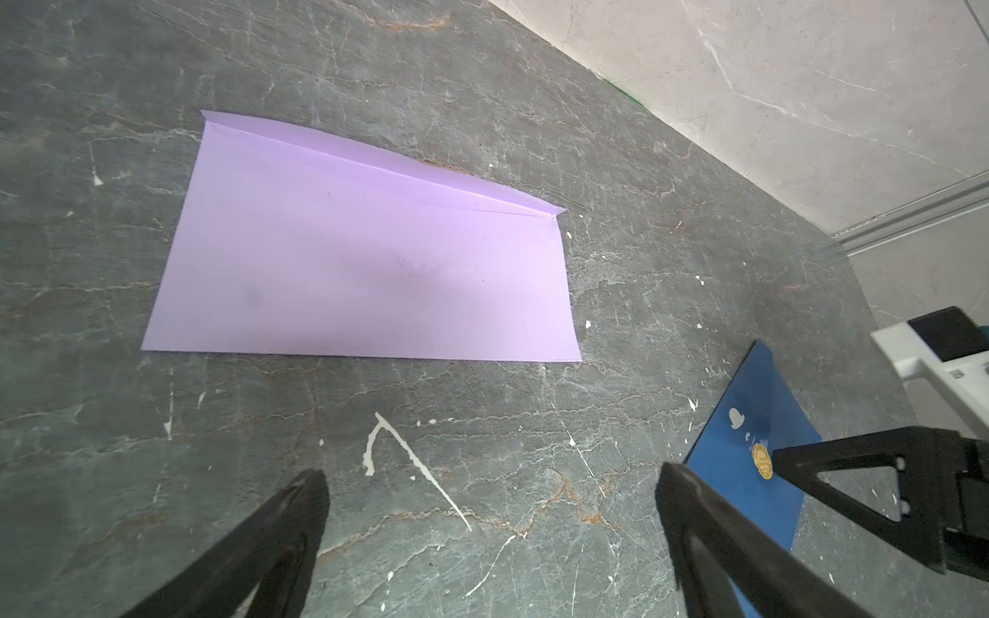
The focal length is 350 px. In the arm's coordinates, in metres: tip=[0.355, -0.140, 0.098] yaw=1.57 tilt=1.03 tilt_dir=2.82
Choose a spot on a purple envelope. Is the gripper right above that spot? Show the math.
Purple envelope: at (363, 268)
Going straight down, the gripper lands at: (409, 490)
Error right in the picture ≈ -0.038 m
Error up in the picture ≈ 0.100 m
Picture right, in the arm's axes = (cos(yaw), sin(yaw)) = (cos(1.57), sin(1.57)) = (0.001, 1.000)
Picture up, in the arm's axes = (-sin(yaw), cos(yaw)) = (-1.000, 0.001)
Move = error right × picture right + error up × picture up = -0.038 × (0.001, 1.000) + 0.100 × (-1.000, 0.001) = (-0.100, -0.038) m
Target = tip + move = (0.355, -0.140) + (-0.100, -0.038) = (0.255, -0.178) m
Length of the move = √((-0.100)² + (-0.038)²) = 0.107 m
Lined up (within 0.02 m)? 0.107 ≥ 0.02, so no
